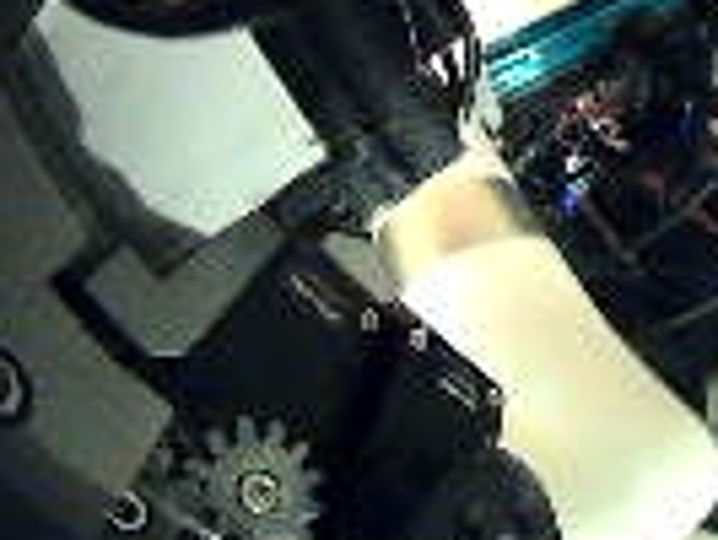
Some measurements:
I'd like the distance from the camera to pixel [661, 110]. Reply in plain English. The z-distance from the camera to pixel [661, 110] is 45.5 centimetres.
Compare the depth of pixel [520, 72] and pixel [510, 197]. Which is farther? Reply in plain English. Between pixel [520, 72] and pixel [510, 197], the greater distance from the camera belongs to pixel [520, 72].
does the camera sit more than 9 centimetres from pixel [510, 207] Yes
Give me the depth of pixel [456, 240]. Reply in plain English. The distance between the lens and pixel [456, 240] is 20.5 centimetres.
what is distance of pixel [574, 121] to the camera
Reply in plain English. Pixel [574, 121] sits 44.1 centimetres from the camera.
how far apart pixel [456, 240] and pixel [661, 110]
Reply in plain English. The distance from pixel [456, 240] to pixel [661, 110] is 48.4 centimetres.
